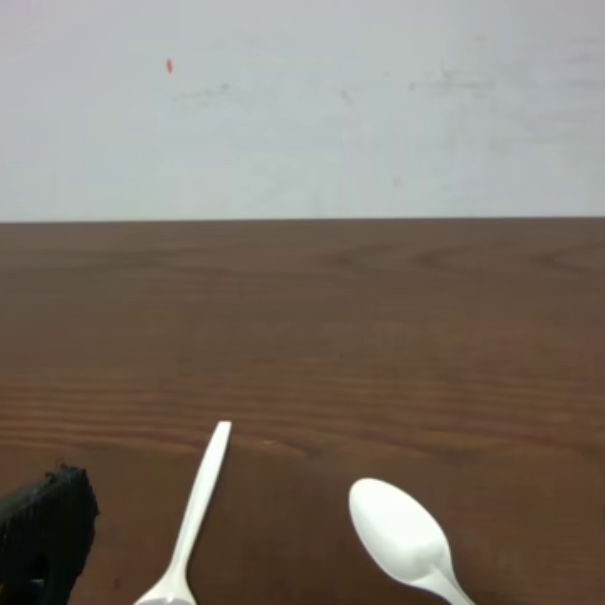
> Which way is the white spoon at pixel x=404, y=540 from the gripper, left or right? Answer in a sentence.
With respect to the fingers, the white spoon at pixel x=404, y=540 is located on the right.
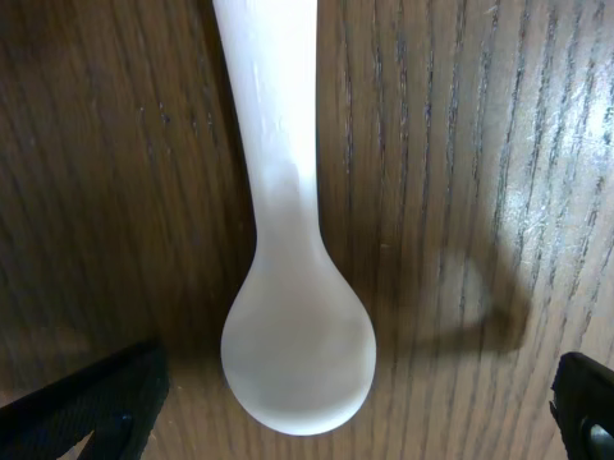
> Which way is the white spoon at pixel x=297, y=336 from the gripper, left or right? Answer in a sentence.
With respect to the fingers, the white spoon at pixel x=297, y=336 is located on the left.
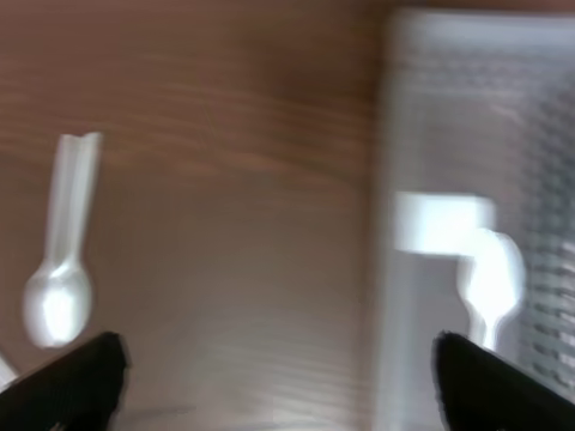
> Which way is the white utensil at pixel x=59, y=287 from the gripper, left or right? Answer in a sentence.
With respect to the fingers, the white utensil at pixel x=59, y=287 is located on the left.
